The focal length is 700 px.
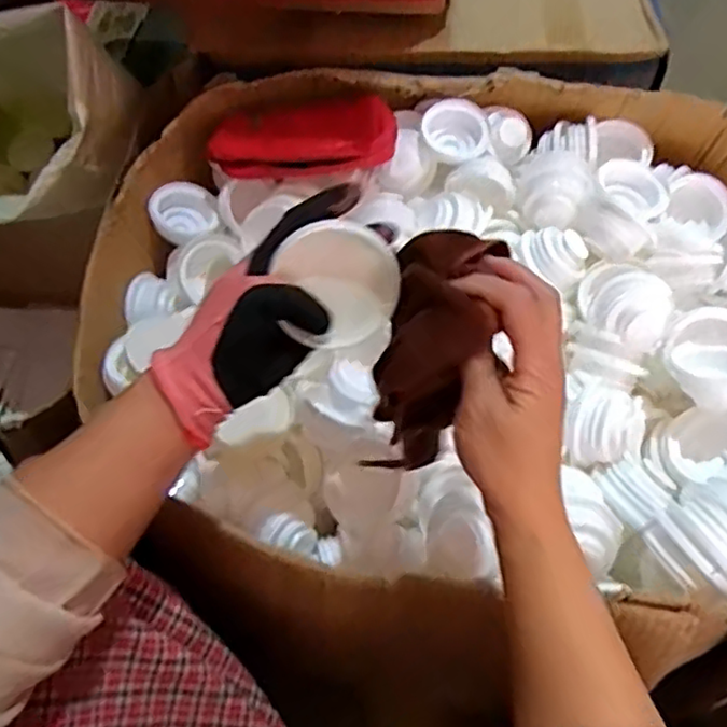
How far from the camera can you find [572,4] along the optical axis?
33.57 inches

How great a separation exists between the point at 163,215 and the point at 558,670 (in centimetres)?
54.9

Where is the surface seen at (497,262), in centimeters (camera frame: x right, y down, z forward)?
(7.9, -6.1, 41.5)

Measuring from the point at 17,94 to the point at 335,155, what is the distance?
56.0 cm

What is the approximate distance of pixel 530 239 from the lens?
682 mm

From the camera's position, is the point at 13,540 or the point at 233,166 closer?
the point at 13,540

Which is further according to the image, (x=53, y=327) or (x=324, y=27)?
(x=53, y=327)

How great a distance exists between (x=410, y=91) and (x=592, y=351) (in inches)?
13.33

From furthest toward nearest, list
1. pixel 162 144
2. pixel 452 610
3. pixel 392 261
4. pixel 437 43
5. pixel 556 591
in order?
pixel 437 43, pixel 162 144, pixel 452 610, pixel 392 261, pixel 556 591

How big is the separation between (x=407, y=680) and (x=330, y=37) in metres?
0.74

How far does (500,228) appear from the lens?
2.304 feet

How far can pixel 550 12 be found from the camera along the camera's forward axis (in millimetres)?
852

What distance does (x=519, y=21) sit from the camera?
2.804ft

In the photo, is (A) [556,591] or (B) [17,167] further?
(B) [17,167]

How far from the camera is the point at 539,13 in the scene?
855 millimetres

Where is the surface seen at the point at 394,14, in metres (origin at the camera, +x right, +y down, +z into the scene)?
(0.039, -0.435, 0.829)

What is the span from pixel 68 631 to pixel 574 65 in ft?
2.45

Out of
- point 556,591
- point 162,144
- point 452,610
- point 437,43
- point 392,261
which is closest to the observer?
point 556,591

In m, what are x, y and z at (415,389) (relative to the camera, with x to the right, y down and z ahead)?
(0.029, 0.013, 0.403)

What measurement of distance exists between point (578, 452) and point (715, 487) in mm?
105

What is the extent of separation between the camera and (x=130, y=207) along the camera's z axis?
2.191 ft

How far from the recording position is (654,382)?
2.183 feet

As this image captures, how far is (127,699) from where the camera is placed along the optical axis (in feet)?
1.53
